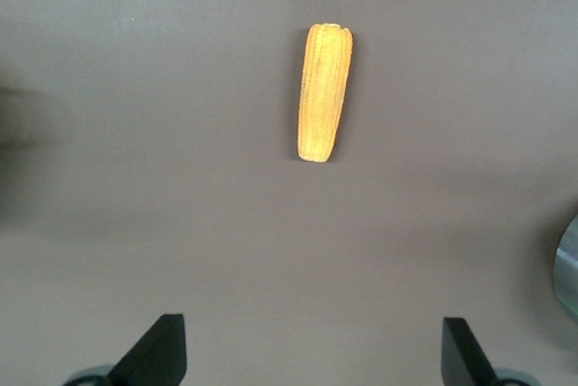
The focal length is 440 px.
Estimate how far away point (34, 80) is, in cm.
50.8
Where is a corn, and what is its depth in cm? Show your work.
Pixel: (327, 58)
Endpoints: (314, 161), (331, 24)
Size in pixels = sqrt((331 - 314)^2 + (161 - 24)^2) = 138 px
Actual size: about 15.2 cm
Distance from the camera = focal length * actual size / size in pixels = 440 * 15.2 / 138 = 48.5 cm
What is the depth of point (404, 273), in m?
0.579
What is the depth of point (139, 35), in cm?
50.1
